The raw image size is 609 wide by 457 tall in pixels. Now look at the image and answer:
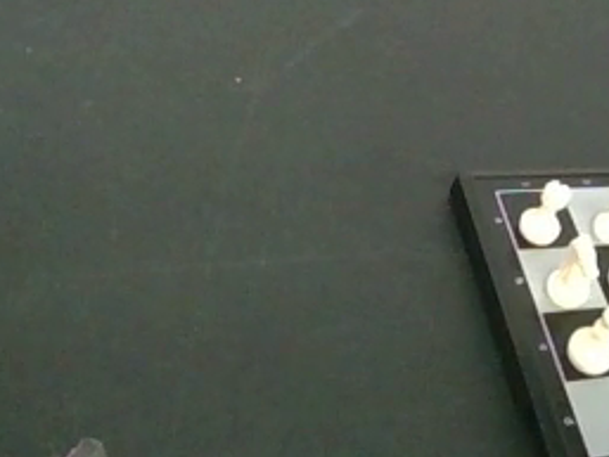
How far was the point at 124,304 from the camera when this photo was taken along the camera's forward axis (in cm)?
36.6

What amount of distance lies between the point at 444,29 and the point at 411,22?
0.02m

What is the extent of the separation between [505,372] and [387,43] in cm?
19.3

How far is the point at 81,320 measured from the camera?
1.179 ft

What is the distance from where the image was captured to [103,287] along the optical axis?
369mm

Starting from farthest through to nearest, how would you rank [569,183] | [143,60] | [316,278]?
[143,60] → [569,183] → [316,278]

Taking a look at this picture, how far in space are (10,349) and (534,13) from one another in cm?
33.1

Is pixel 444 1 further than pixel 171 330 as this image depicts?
Yes

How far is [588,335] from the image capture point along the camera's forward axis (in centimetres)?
35.3

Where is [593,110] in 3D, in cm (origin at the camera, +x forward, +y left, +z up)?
(47.1, -15.2, 6.2)

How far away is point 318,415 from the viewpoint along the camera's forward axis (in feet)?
1.14

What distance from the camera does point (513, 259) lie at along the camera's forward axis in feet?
1.26

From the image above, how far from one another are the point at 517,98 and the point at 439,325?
150 mm

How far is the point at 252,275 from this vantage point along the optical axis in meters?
0.38

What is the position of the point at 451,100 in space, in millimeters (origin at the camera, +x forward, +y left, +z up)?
(460, -74, 64)

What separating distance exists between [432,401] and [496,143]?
147 millimetres

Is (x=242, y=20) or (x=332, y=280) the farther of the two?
(x=242, y=20)

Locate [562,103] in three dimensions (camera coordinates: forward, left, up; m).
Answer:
(0.471, -0.135, 0.066)

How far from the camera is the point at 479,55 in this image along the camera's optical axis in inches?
19.06

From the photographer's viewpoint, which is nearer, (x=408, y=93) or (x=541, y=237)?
(x=541, y=237)

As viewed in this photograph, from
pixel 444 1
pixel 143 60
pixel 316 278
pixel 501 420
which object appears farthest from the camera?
pixel 444 1

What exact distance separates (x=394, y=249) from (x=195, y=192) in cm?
8.7

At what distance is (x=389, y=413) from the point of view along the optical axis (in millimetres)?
352
